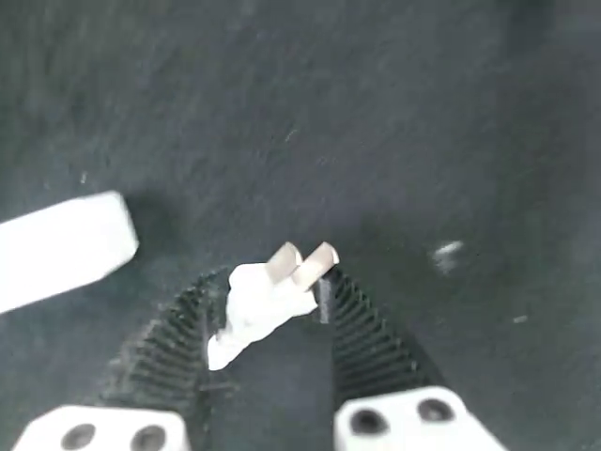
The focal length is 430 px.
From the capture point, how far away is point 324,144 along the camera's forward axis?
5.65 inches

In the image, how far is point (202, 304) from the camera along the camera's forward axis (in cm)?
10.9

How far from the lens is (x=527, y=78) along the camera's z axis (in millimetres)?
147

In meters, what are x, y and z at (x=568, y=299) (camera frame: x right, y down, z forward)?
(0.110, 0.032, 0.172)

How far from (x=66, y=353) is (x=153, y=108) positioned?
0.091 metres

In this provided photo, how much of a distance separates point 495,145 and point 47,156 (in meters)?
0.149

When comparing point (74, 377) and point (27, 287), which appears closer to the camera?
point (27, 287)

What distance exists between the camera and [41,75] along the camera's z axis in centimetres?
12.8

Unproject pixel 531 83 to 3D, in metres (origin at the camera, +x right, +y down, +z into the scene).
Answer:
(0.081, -0.047, 0.147)

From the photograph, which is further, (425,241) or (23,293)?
(425,241)

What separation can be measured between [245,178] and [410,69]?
0.065 m

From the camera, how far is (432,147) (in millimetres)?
149

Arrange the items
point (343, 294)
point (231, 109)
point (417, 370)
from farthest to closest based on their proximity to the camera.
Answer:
1. point (231, 109)
2. point (343, 294)
3. point (417, 370)

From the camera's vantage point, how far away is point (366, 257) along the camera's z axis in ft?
0.512

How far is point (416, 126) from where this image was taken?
0.146 m

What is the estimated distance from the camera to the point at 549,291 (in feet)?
0.557

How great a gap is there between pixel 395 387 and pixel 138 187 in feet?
0.327
